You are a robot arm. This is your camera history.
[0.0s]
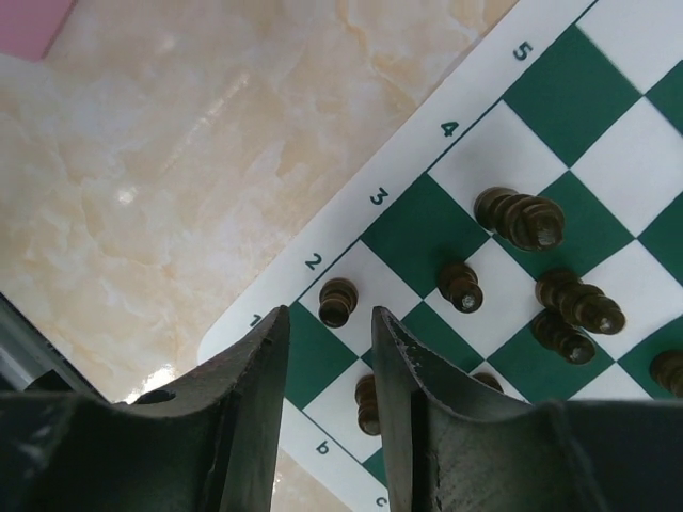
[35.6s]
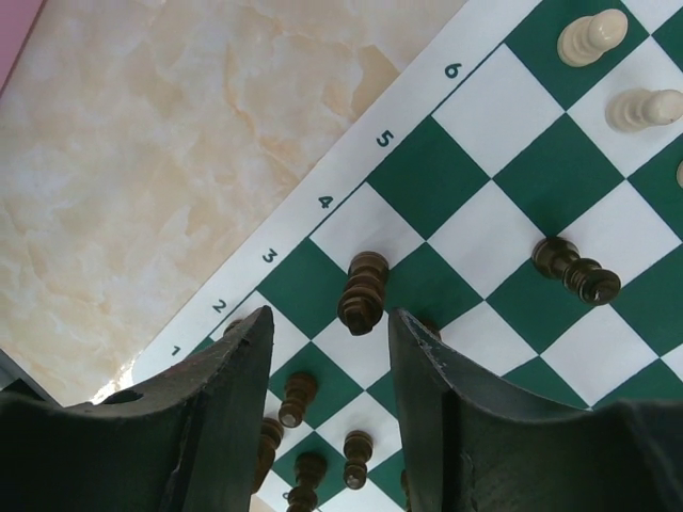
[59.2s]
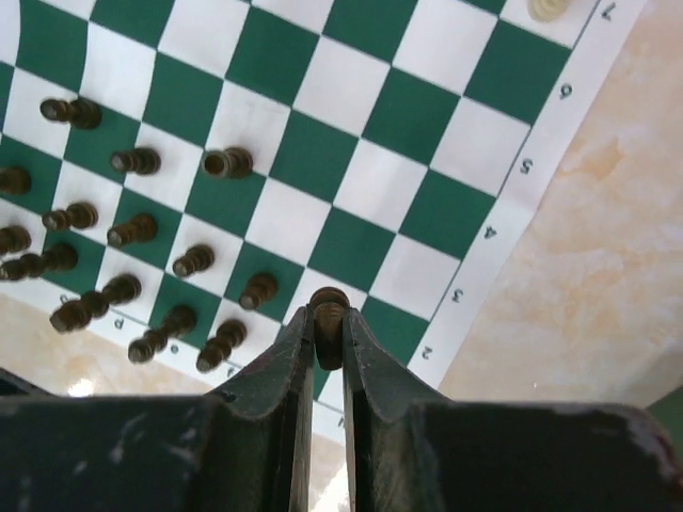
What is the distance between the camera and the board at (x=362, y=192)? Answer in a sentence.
That's 216 millimetres.
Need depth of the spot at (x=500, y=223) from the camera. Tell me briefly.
Maybe 212 millimetres.
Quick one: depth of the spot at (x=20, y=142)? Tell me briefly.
Roughly 231 millimetres.
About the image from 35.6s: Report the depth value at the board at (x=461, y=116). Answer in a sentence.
I'd estimate 167 millimetres.
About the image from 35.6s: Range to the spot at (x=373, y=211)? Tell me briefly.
Roughly 182 millimetres.
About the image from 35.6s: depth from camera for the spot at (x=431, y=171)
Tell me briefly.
Looks like 174 millimetres.
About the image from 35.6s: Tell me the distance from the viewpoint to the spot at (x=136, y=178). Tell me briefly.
Estimated at 193 millimetres.
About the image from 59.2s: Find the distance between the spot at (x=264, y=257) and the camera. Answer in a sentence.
That's 230 millimetres.
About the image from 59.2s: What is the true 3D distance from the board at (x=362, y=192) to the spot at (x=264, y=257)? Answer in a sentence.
They're about 64 millimetres apart.
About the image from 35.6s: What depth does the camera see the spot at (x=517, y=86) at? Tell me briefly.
About 162 millimetres from the camera.
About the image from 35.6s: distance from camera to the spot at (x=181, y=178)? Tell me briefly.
190 millimetres.
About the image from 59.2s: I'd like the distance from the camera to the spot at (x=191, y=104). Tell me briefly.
Looks like 215 millimetres.
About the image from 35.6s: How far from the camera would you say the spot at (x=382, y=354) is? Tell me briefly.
201 millimetres or so.
